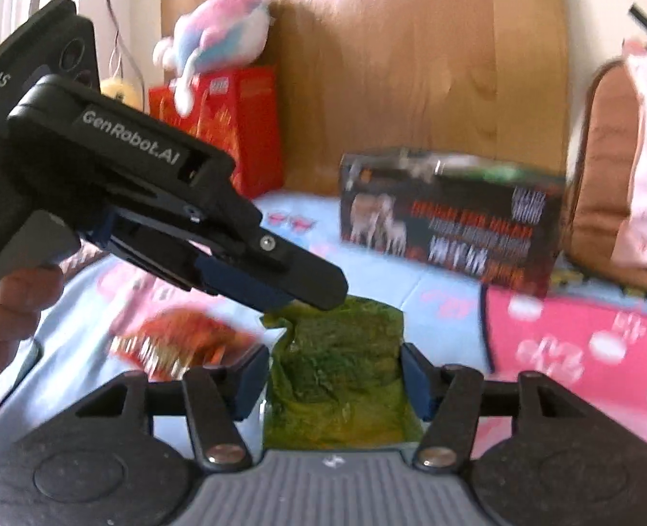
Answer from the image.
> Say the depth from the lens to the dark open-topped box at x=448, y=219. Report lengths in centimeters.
Maybe 27.1 cm.
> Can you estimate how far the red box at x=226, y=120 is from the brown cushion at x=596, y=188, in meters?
Straight line: 0.495 m.
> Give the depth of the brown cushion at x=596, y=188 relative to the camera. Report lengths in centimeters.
The depth is 33.3 cm.
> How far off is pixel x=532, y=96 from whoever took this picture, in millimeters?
I'd say 339 mm.
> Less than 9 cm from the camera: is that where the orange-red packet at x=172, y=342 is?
nope
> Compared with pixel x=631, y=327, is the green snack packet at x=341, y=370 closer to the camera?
yep
